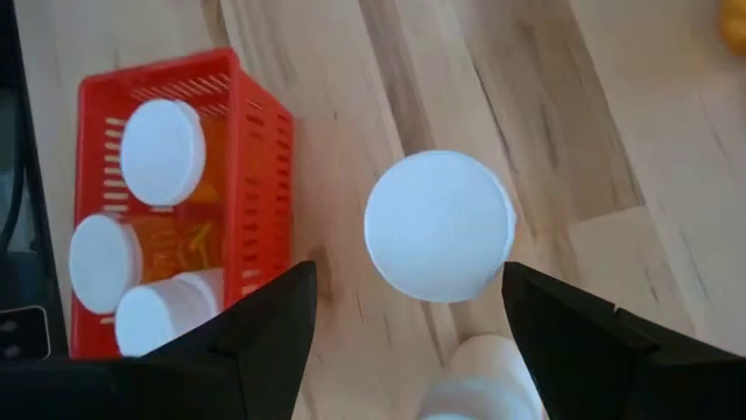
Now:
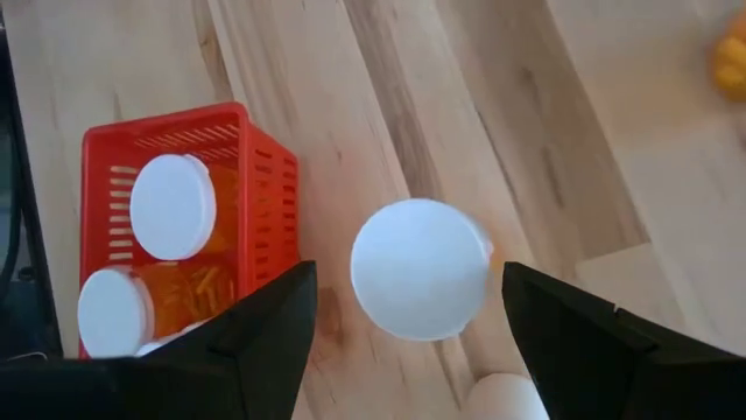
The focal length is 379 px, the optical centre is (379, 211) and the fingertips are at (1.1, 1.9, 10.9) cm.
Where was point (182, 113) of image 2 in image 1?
[175, 61]
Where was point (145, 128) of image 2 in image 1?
[138, 77]
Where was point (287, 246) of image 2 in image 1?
[279, 202]
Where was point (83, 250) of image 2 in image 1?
[77, 196]
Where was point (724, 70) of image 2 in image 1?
[733, 21]
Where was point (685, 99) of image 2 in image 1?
[690, 54]
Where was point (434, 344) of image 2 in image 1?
[421, 304]
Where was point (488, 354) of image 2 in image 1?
[475, 315]
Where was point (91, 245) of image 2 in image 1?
[85, 193]
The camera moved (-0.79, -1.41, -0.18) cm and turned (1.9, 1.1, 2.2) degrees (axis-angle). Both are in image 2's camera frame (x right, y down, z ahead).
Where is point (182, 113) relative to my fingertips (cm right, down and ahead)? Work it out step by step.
Match in image 1: (175, 61)
Lens distortion: small
Without the rotation = (175, 61) rotated by (-1.9, -1.1, -2.2) degrees = (163, 82)
Shift in y = 82 - 113 = -31 px
Pixels from centre = 82 - 211 = -129 px
Depth = (focal length * move down - pixels from centre * move ahead) / shift = (379 * (-1.41) - (-129) * (-0.18)) / (-31) = (-534.39 - 23.22) / (-31) = -557.61 / (-31) = 18.0 cm
Right of the camera = (x - centre x) * depth / focal length = (182 - 379) * 18.0 / 379 = -9.4 cm
Down from the camera = (y - centre y) * depth / focal length = (113 - 211) * 18.0 / 379 = -4.7 cm
From the fingertips = (right, down, depth) - fingertips = (-9.4, -4.7, 18.0) - (1.1, 1.9, 10.9) = (-10.5, -6.6, 7.1) cm
Is that point where the fingertips would close? no
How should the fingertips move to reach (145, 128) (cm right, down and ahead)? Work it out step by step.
Match in image 1: (138, 77)
Lens distortion: small
Without the rotation = (138, 77) rotated by (-1.9, -1.1, -2.2) degrees = (126, 99)
Shift in y = 99 - 128 = -29 px
Pixels from centre = 99 - 211 = -112 px
Depth = (focal length * move down - pixels from centre * move ahead) / shift = (379 * (-1.41) - (-112) * (-0.18)) / (-29) = (-534.39 - 20.16) / (-29) = -554.55 / (-29) = 19.1 cm
Right of the camera = (x - centre x) * depth / focal length = (145 - 379) * 19.1 / 379 = -11.8 cm
Down from the camera = (y - centre y) * depth / focal length = (128 - 211) * 19.1 / 379 = -4.2 cm
From the fingertips = (right, down, depth) - fingertips = (-11.8, -4.2, 19.1) - (1.1, 1.9, 10.9) = (-12.9, -6.1, 8.2) cm
Is that point where the fingertips would close? no
